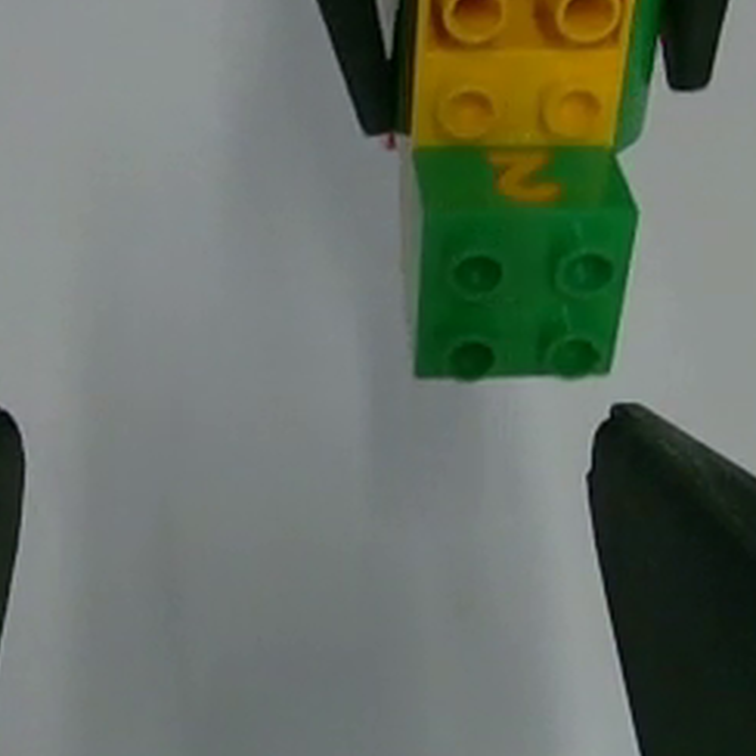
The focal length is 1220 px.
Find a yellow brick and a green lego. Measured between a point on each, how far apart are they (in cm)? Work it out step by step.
Yellow brick: pixel (525, 20), depth: about 18.3 cm
Green lego: pixel (515, 237), depth: about 17.9 cm
Offset in the image plane: about 3.3 cm
Depth offset = 18.3 - 17.9 = 0.4 cm
Straight-line distance = sqrt(offset in the image plane^2 + depth offset^2) = sqrt(3.3^2 + 0.4^2) = 3.3 cm
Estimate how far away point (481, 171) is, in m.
0.187
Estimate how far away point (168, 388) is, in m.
0.388
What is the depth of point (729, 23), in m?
0.434
